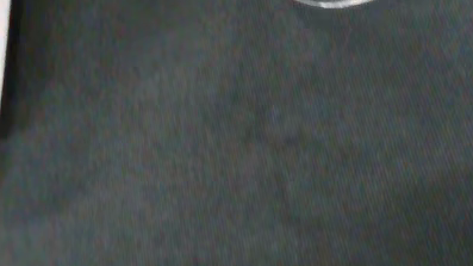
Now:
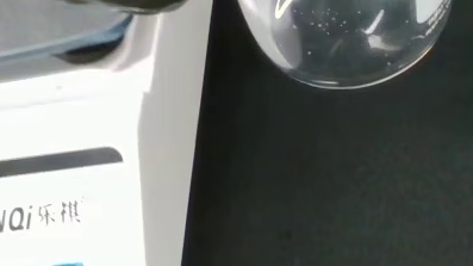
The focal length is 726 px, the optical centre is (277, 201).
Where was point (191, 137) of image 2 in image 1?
out of view
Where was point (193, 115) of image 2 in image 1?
out of view
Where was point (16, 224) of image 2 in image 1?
out of view
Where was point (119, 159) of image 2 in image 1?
out of view
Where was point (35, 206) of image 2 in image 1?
out of view
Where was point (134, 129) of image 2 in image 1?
out of view
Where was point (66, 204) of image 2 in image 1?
out of view
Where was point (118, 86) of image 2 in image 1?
out of view
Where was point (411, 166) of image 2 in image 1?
out of view
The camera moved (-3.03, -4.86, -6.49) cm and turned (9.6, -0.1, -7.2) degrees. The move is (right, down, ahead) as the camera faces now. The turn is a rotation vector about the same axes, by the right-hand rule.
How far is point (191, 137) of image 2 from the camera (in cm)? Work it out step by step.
Match in image 1: out of view, so can't triangulate
Estimated depth ≈ 29.0 cm
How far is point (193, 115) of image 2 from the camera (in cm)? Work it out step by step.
Match in image 1: out of view, so can't triangulate
Estimated depth ≈ 29.6 cm
